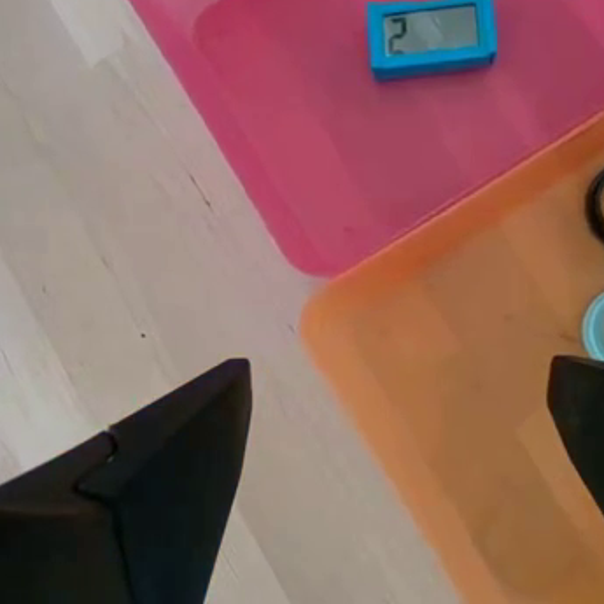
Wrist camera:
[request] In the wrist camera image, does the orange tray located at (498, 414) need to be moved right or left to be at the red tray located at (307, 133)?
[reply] left
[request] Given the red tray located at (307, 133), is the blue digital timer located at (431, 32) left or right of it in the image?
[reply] right
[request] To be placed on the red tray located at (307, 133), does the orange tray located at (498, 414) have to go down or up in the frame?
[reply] up
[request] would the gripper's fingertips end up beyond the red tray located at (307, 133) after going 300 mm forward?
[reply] Yes.
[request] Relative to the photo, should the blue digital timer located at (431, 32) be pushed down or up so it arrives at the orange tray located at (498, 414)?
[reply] down
